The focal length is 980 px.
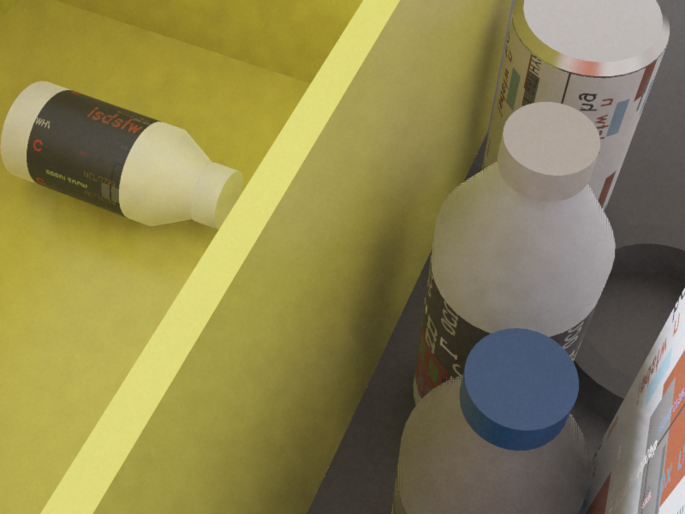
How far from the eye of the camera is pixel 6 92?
549 mm

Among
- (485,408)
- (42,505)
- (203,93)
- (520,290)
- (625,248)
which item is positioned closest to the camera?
(485,408)

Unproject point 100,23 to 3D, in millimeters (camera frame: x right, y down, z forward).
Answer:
(-142, -137, 580)

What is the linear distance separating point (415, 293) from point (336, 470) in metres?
0.10

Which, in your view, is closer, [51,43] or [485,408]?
[485,408]

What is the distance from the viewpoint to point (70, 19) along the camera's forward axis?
0.58m

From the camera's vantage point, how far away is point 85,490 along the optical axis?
7.65 inches

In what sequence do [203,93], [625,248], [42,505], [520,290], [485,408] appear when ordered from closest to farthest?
1. [485,408]
2. [520,290]
3. [42,505]
4. [625,248]
5. [203,93]

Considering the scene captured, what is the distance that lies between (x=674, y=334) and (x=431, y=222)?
0.748ft

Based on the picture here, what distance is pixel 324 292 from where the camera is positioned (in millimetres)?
310

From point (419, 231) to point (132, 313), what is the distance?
143 millimetres

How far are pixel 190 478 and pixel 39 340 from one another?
9.48 inches

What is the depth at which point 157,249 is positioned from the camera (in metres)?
0.49

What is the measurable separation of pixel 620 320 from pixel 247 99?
0.762ft

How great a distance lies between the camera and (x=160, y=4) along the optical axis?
55.4 cm

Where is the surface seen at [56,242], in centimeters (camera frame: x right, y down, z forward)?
(-14.3, -0.7, 49.2)

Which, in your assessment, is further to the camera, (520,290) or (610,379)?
(610,379)

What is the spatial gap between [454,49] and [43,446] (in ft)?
0.80

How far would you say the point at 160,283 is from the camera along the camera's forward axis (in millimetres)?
478

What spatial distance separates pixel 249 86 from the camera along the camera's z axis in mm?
552

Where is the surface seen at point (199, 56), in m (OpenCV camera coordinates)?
(-0.082, -0.115, 0.565)

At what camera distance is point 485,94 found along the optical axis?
0.49m

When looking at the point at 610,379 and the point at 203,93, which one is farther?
the point at 203,93
